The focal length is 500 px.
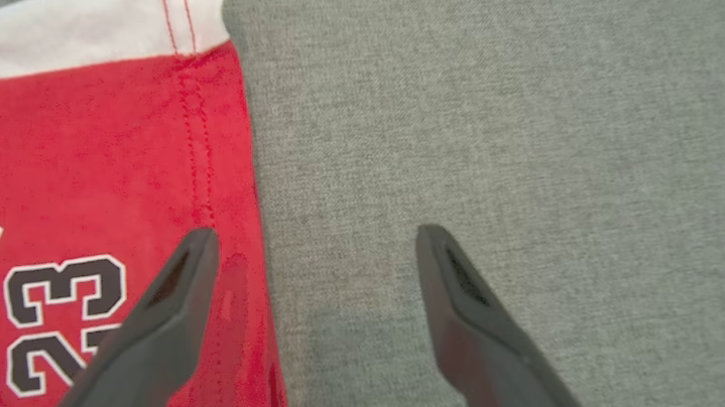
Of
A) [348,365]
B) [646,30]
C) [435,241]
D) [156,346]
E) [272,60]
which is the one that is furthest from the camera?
[646,30]

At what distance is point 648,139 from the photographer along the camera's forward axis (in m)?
0.171

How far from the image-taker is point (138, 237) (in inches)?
5.09

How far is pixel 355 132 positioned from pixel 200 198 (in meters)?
0.052

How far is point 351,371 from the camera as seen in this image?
13.8 centimetres

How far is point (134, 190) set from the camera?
13.2cm

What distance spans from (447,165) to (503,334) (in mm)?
83

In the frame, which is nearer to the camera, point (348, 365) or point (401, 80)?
point (348, 365)

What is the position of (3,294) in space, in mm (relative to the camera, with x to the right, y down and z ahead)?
(-95, 24, 120)

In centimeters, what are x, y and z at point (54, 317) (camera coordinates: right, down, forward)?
(-8.0, 3.0, 12.1)

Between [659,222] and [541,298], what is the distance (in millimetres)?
46

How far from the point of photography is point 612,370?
15.0 cm

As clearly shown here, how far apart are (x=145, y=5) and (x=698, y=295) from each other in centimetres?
18.1

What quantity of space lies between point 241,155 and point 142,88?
34mm

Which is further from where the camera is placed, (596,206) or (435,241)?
(596,206)

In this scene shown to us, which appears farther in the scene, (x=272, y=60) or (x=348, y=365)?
(x=272, y=60)

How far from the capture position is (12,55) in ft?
0.413

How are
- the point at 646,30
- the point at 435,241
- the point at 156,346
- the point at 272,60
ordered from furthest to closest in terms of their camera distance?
the point at 646,30
the point at 272,60
the point at 435,241
the point at 156,346

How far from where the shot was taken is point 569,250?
15.6 centimetres

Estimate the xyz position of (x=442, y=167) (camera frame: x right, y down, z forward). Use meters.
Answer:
(0.024, -0.011, 0.157)

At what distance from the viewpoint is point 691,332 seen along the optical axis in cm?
15.6

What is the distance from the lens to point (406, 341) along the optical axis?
142 millimetres

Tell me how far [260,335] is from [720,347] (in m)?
0.134
